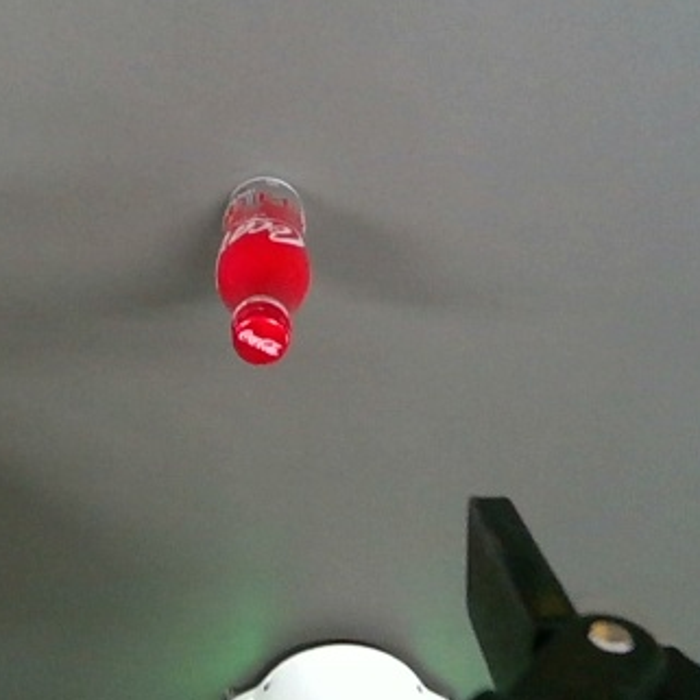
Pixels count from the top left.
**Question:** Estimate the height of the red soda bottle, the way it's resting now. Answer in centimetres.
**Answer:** 18.7 centimetres

